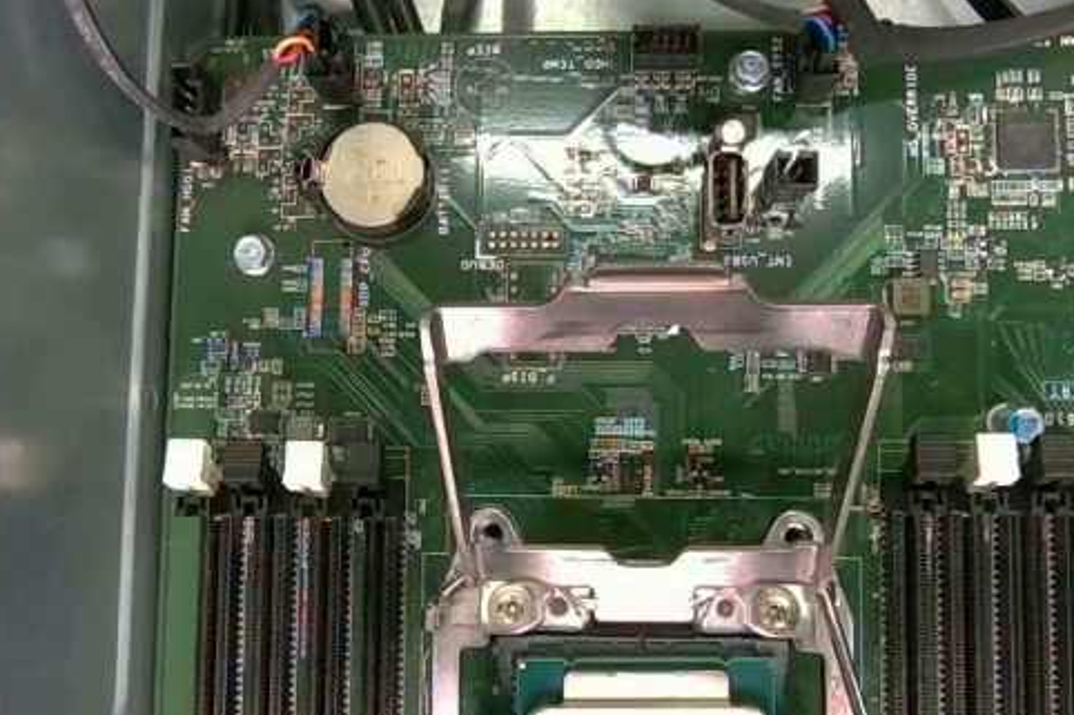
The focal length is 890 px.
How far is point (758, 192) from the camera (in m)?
0.166
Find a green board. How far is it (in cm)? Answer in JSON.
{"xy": [974, 179], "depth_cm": 16.5}
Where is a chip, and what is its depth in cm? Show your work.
Position in the image: (1023, 139)
Edges: (994, 141), (1057, 141)
Span in the image = 1057 − 994 = 63 px
Actual span ≈ 1.2 cm
Depth = focal length × actual span ÷ span in the image = 890 × 1.2 ÷ 63 = 17.0 cm
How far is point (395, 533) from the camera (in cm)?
16.2
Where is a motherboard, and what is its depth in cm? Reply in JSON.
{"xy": [1059, 531], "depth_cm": 15.3}
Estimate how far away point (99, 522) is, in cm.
15.1
